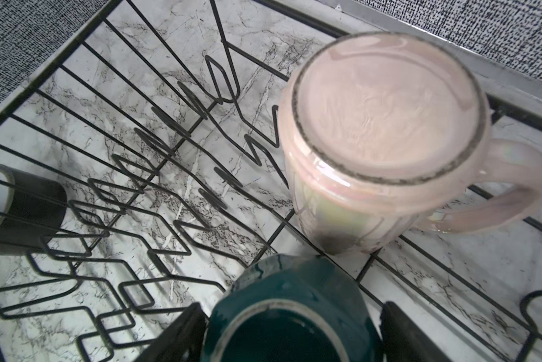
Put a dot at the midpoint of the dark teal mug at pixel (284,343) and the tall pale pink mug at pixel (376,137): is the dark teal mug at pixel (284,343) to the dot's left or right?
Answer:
Left
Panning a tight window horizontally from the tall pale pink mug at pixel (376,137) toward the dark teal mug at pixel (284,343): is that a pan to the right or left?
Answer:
Left
